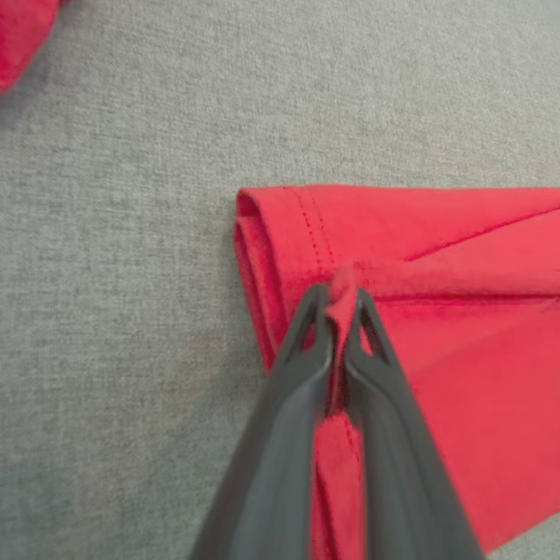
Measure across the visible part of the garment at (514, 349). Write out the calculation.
Real size ≈ 14.4 cm
Edges: (510, 190), (519, 533)
Size in the image = √((519 − 510)² + (533 − 190)²) = 343 px
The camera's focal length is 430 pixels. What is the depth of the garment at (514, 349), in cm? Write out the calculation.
Distance from the camera = focal length × real size / size in the image = 430 × 14.4 / 343 = 18.1 cm
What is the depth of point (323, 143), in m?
0.155
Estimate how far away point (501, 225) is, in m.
0.186
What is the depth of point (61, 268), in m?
0.102
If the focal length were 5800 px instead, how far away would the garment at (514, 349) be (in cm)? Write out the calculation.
Distance from the camera = focal length × real size / size in the image = 5800 × 14.4 / 343 = 243.5 cm
